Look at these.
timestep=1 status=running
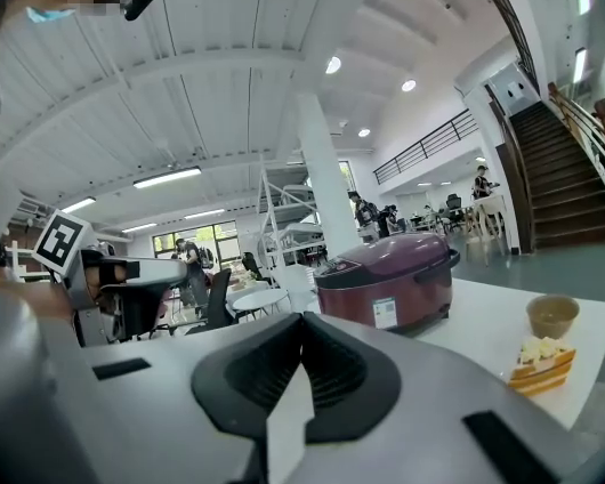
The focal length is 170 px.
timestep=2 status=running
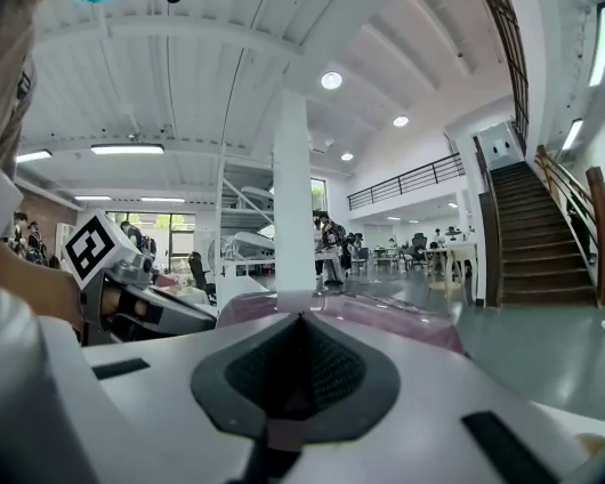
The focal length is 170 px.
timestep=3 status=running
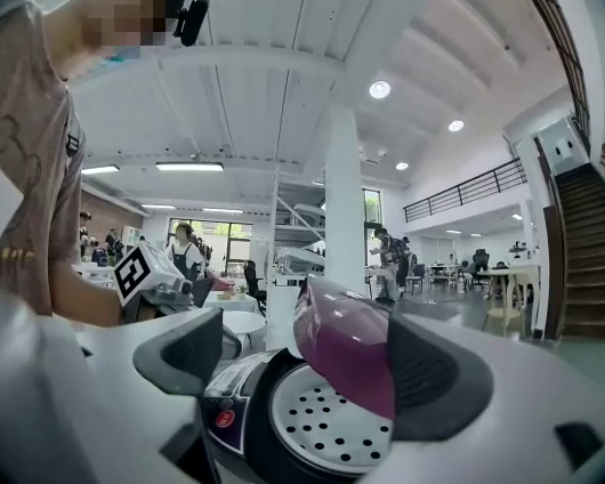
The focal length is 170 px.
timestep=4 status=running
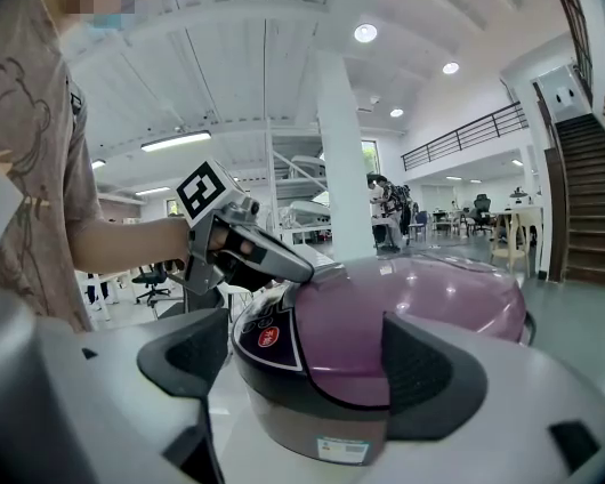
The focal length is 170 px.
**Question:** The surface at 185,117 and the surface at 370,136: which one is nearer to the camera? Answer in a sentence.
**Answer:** The surface at 185,117 is in front.

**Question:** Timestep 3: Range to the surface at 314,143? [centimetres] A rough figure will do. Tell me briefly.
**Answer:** 220 cm.

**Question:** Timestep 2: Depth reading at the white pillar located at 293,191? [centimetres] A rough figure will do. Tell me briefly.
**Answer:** Somewhere near 132 cm.

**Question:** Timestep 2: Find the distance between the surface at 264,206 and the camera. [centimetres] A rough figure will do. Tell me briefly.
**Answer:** 152 cm from the camera.

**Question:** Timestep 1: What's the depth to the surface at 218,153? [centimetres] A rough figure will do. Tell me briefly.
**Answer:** Approximately 269 cm.

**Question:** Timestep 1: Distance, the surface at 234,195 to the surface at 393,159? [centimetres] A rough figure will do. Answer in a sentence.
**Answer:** The distance is about 669 cm.

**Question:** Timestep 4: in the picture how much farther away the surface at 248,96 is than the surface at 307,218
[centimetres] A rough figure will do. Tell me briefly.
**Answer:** Something like 38 cm.

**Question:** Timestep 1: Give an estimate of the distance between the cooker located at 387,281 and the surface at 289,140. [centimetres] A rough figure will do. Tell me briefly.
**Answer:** 275 cm

